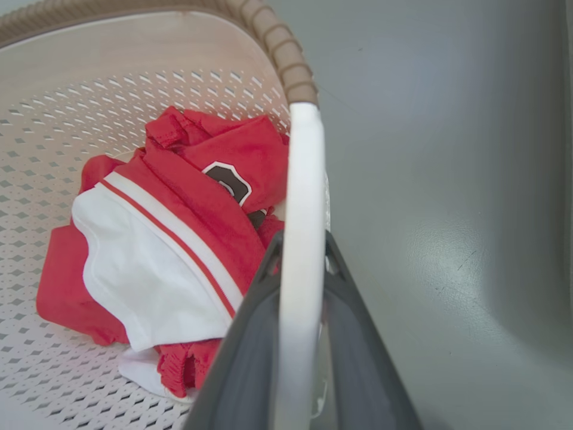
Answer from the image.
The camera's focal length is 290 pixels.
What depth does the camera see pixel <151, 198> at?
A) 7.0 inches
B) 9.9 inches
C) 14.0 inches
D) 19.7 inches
A) 7.0 inches

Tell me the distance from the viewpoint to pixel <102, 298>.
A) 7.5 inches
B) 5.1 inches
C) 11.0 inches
A) 7.5 inches

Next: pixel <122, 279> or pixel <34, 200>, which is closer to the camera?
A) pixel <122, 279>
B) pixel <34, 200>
A) pixel <122, 279>

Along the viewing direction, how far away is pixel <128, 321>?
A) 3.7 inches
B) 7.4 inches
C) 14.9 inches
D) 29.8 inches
B) 7.4 inches

